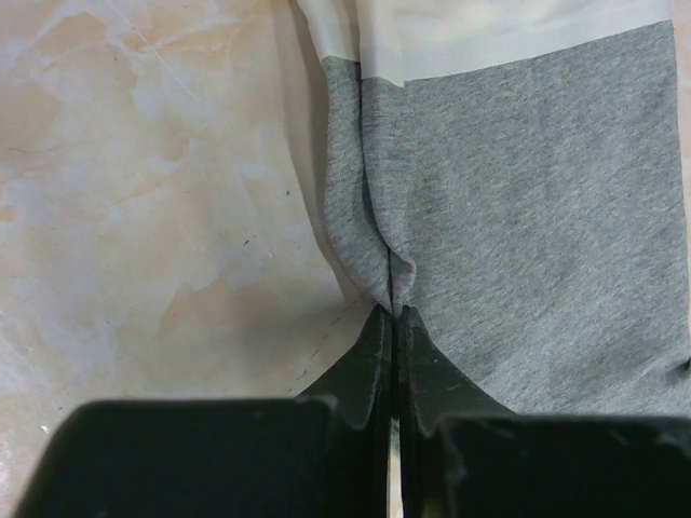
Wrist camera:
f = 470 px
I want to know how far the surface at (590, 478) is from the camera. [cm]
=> about 3 centimetres
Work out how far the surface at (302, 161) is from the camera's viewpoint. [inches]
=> about 5 inches
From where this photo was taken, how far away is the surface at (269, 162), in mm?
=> about 134 millimetres
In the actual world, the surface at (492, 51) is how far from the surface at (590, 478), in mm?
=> about 154 millimetres
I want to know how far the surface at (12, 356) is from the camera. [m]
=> about 0.12 metres
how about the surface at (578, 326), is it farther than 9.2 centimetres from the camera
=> yes
